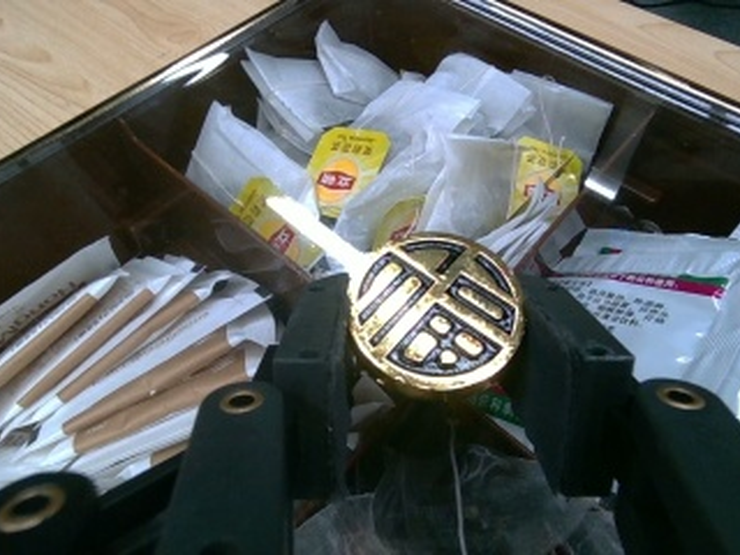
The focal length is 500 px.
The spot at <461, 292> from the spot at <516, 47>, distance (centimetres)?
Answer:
13.0
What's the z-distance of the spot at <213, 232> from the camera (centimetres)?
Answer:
15.2
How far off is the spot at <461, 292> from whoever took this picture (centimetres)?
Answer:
9.2
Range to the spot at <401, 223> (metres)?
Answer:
0.144
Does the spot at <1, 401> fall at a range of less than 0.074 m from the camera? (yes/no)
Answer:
no
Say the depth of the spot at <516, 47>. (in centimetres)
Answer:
18.1
